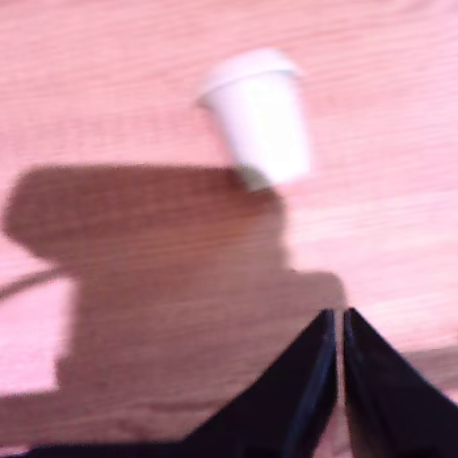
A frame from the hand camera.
<question>The cup at x=249, y=93: how wide? Measure in cm.</question>
<answer>2.9 cm</answer>
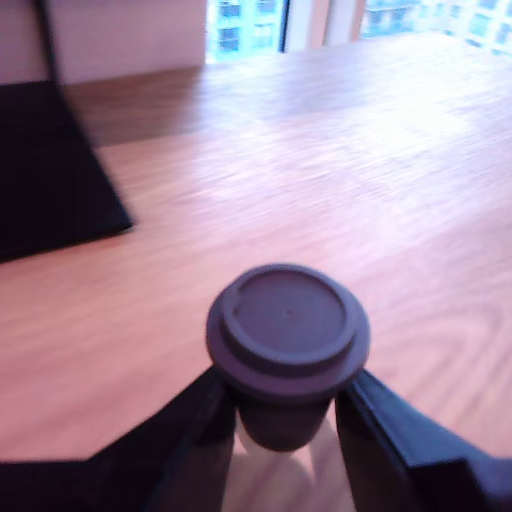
<question>The dark tapered coffee capsule: how wide? Measure in cm.</question>
<answer>3.2 cm</answer>
